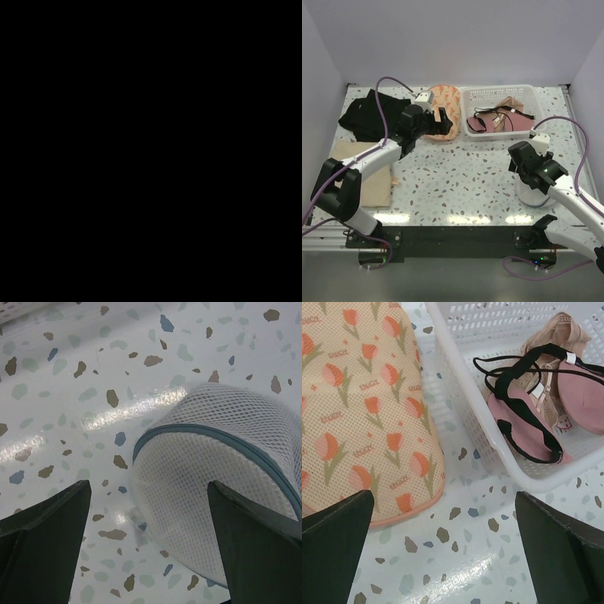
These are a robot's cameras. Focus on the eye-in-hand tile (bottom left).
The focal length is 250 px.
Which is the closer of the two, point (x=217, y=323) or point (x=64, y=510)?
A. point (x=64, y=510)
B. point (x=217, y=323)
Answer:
A
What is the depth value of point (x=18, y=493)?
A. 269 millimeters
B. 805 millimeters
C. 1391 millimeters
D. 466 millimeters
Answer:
A
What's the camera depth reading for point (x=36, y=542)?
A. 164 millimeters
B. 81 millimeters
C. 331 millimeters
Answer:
B
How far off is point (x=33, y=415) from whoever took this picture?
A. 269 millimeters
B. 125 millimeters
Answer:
A
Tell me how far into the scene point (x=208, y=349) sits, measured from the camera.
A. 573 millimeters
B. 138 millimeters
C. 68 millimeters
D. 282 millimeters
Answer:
D
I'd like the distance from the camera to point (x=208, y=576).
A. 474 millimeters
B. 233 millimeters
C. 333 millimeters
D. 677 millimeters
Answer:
B
